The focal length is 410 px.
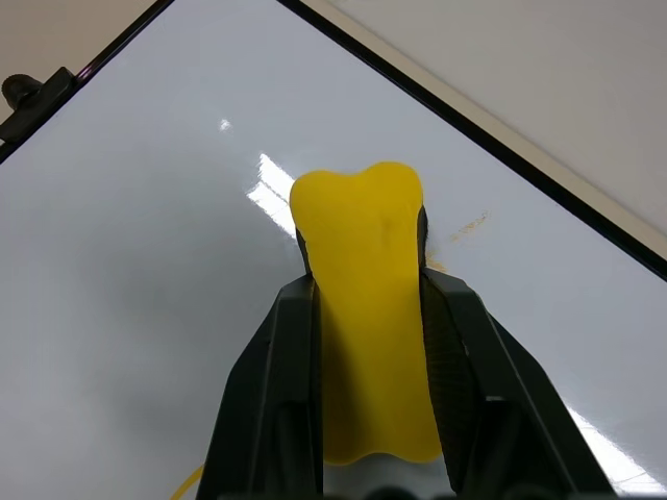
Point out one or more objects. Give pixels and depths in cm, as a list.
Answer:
- eraser (367,314): 9.2 cm

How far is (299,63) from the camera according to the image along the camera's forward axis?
13.1 centimetres

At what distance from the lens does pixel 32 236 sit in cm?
12.9

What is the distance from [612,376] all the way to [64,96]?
18.6 cm

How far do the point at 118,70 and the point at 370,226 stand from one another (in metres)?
0.106

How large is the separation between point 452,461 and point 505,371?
2.2cm

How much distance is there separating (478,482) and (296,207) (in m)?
0.067

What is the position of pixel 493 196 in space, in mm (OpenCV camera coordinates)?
(47, -15, 117)

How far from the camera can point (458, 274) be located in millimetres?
114

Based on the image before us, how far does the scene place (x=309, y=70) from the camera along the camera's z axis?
0.428 feet

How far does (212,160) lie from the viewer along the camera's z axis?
12.9 centimetres

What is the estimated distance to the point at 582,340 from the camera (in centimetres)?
10.6

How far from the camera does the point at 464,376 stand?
67 millimetres

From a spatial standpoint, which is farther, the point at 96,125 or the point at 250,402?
the point at 96,125

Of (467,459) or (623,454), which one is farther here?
(623,454)

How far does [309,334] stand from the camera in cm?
7.1

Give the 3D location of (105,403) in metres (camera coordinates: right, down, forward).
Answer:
(-0.063, 0.043, 0.114)
